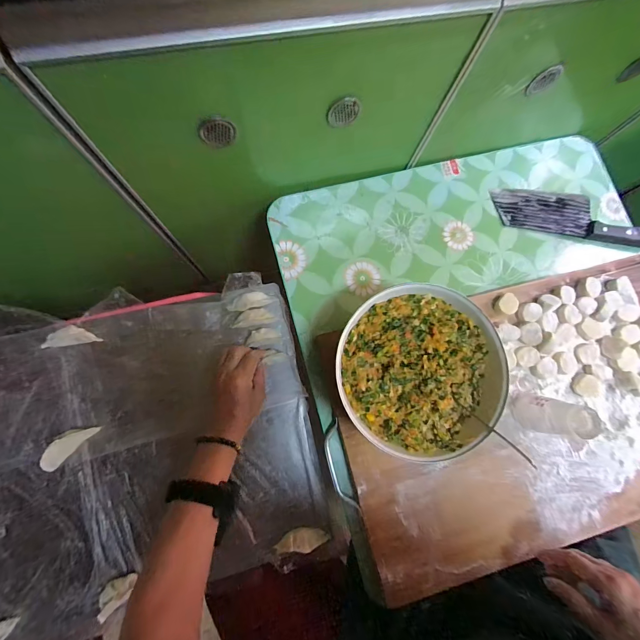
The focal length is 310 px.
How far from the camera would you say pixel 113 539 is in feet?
1.394

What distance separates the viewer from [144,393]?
0.461 m

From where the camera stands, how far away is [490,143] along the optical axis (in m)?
0.768

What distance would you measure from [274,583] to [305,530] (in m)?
0.077

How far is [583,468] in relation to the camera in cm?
43.9

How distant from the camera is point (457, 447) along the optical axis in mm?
357

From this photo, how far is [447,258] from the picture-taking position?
1.626 feet

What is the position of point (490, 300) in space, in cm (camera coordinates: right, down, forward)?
(26.0, -2.9, 47.3)

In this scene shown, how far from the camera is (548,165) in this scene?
54.7cm

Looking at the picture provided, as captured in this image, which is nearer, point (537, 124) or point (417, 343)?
point (417, 343)

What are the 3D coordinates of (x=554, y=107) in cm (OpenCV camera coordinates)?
(48.1, -43.6, 63.4)

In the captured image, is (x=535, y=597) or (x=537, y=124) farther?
(x=537, y=124)

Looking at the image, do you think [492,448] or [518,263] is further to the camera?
[518,263]

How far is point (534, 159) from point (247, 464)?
69.9 centimetres

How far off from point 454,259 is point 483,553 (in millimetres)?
415

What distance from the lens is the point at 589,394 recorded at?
1.475 feet

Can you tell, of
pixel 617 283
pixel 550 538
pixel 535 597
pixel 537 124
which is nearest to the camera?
pixel 535 597

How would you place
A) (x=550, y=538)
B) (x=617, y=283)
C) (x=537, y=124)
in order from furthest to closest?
(x=537, y=124) > (x=617, y=283) > (x=550, y=538)

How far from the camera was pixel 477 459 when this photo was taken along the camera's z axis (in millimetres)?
429

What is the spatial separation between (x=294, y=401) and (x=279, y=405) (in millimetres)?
24

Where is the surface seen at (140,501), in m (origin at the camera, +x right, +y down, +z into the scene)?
(-0.252, 0.255, 0.435)

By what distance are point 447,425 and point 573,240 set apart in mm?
402

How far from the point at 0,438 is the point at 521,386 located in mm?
745
